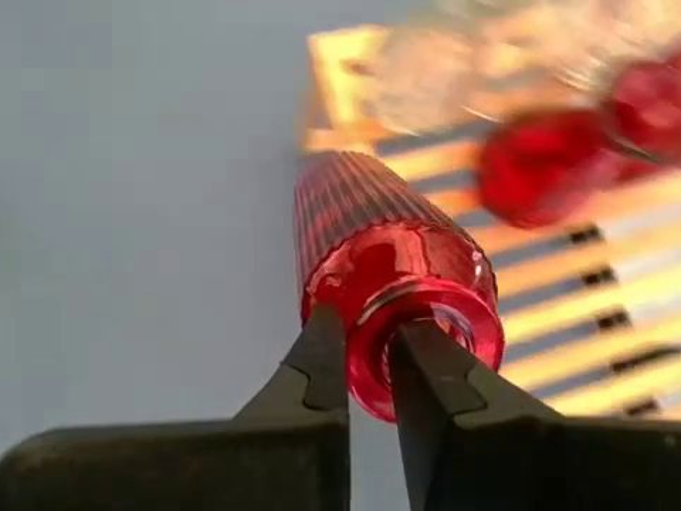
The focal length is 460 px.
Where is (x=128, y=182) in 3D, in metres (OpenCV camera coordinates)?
(-0.192, -0.066, 0.409)

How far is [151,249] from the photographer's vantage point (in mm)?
406

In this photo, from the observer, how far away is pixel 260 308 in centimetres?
41.7

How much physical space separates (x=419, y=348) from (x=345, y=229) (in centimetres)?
4.2

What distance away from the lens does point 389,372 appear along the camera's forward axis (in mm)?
99

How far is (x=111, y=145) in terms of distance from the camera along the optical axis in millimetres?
411

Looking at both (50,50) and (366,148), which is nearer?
(366,148)

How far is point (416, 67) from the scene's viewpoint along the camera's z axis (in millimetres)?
286

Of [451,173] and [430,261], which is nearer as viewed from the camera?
[430,261]

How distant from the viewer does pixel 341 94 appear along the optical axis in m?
0.278

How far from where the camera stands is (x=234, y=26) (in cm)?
44.7

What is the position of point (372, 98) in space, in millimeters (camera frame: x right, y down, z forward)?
(19, -94, 280)

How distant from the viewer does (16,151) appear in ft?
1.294

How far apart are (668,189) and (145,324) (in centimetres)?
40.7

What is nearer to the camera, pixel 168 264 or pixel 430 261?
pixel 430 261

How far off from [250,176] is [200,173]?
1.79 inches

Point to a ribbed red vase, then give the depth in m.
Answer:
(386, 270), 0.106 m

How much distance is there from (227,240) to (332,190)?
28.4 centimetres
